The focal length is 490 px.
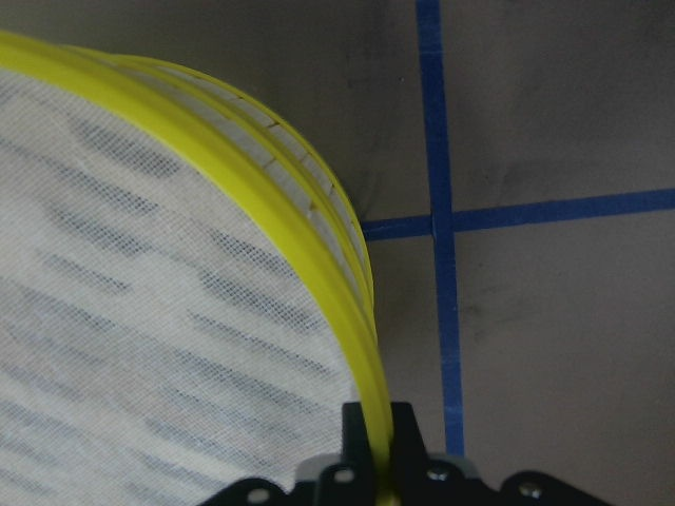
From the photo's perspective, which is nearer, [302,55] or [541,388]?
[302,55]

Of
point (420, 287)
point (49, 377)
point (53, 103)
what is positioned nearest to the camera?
point (53, 103)

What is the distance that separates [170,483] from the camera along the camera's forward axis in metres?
0.17

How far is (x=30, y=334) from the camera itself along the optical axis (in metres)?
0.16

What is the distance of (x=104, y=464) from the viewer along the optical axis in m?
0.17

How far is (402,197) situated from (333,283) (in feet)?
0.40

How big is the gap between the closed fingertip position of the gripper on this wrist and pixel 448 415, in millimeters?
115

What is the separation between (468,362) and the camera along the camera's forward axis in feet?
0.82

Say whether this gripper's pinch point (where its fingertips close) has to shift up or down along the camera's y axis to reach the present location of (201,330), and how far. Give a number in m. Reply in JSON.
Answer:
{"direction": "up", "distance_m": 0.034}

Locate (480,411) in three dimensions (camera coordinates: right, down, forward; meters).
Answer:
(0.075, 0.083, 0.260)

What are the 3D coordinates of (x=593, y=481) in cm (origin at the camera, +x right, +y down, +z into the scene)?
(14.2, 12.6, 27.1)

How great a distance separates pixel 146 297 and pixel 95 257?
0.75 inches

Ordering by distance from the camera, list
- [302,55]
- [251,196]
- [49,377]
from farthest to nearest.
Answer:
[302,55]
[49,377]
[251,196]

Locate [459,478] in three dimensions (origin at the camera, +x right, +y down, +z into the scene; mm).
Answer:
(27, 51, 112)

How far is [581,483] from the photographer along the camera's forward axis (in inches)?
10.70

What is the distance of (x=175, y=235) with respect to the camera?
0.475ft

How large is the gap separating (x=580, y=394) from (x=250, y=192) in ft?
0.74

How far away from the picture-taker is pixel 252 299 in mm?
150

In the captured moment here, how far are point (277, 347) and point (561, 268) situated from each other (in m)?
0.15

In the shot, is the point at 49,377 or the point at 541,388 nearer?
the point at 49,377

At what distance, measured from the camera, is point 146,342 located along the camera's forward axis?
0.16 m

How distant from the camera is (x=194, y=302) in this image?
0.500ft

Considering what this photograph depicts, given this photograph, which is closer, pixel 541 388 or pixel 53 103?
pixel 53 103

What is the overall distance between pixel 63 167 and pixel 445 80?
0.501 ft

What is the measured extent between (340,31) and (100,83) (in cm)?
13.0

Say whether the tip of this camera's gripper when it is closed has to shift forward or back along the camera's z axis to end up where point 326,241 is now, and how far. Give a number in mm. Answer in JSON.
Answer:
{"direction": "back", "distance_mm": 41}

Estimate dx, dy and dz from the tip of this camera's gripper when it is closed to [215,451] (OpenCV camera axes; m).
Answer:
(-0.055, 0.010, 0.008)
